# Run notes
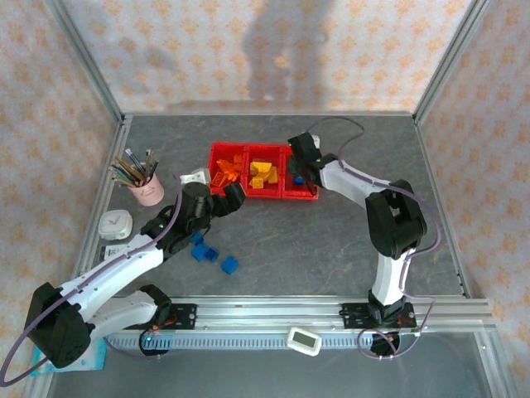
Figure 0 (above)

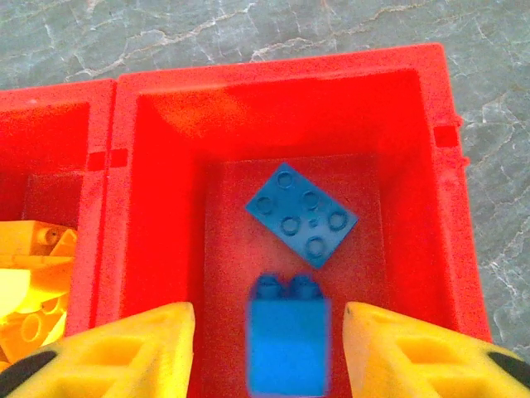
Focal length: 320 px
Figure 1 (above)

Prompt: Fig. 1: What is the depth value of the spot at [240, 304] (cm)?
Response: 17.2 centimetres.

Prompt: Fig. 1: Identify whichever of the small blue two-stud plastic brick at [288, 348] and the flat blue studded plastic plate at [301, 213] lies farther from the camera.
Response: The flat blue studded plastic plate.

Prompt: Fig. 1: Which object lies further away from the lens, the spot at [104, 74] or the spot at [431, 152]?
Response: The spot at [104, 74].

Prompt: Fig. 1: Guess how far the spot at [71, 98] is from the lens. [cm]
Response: 12.6 centimetres.

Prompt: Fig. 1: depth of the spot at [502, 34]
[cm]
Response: 18.9 centimetres.

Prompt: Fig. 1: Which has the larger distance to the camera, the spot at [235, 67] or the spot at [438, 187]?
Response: The spot at [235, 67].

